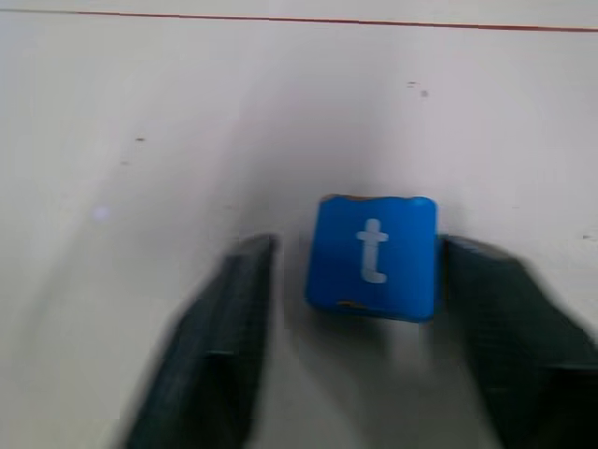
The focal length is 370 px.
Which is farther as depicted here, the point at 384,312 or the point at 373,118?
the point at 373,118

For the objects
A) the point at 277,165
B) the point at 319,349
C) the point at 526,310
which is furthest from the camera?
the point at 277,165

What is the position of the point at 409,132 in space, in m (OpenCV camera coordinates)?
(0.037, -0.030, 0.120)

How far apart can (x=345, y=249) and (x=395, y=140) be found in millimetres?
47

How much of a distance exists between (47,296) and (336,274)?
0.09 metres

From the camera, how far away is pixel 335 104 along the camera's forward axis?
0.13 m

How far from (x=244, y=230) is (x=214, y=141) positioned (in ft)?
0.12

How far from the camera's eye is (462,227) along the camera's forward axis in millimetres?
103

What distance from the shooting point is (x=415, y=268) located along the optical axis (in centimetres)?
8.5

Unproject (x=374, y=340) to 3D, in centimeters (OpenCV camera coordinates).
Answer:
(2.0, 2.9, 9.1)

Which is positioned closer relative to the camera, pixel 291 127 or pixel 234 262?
pixel 234 262

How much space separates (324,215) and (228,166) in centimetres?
4.3

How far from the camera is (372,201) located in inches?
3.80

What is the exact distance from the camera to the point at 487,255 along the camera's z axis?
78mm

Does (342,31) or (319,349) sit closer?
(319,349)

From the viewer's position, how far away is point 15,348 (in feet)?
0.34

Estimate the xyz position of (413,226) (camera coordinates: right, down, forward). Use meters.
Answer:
(0.029, 0.001, 0.091)

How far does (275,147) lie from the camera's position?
0.408 feet

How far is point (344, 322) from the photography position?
0.09 metres

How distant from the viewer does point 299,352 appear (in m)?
0.09

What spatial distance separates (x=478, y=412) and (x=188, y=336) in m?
0.06

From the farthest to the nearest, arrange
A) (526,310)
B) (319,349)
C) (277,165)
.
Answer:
(277,165) > (319,349) > (526,310)

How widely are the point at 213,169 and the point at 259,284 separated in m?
0.06
